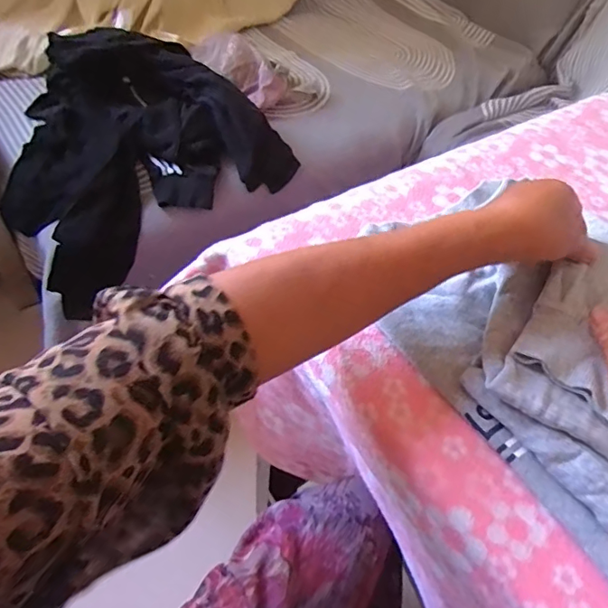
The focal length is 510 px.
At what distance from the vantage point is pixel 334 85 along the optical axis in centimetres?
119.7

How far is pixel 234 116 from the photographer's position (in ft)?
3.04

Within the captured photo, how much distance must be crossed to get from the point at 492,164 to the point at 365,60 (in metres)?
0.94

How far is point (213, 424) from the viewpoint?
0.865 ft

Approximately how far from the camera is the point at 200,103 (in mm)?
979

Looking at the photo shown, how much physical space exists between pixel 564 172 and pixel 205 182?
59.9cm

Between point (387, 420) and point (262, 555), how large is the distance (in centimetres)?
23.5

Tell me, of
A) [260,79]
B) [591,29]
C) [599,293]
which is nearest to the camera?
[599,293]

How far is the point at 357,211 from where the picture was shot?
48.2 centimetres

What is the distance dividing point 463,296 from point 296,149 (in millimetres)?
696

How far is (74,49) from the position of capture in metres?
0.93

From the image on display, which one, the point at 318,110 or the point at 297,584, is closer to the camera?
the point at 297,584

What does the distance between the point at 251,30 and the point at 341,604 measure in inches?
54.10

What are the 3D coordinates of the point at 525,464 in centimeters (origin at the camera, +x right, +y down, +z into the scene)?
(13.9, 10.0, 32.0)

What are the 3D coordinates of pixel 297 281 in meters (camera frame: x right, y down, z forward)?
(-0.003, -0.014, 0.292)

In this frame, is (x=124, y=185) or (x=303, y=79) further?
(x=303, y=79)

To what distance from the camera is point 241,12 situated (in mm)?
1413

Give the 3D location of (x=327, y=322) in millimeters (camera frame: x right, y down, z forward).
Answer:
(15, 11, 318)

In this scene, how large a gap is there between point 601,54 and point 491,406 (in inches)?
51.76

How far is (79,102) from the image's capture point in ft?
3.38

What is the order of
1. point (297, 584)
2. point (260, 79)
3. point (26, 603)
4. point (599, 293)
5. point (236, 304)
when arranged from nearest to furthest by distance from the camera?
point (26, 603) < point (236, 304) < point (599, 293) < point (297, 584) < point (260, 79)

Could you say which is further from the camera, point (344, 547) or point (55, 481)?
point (344, 547)

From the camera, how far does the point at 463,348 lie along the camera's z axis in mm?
376
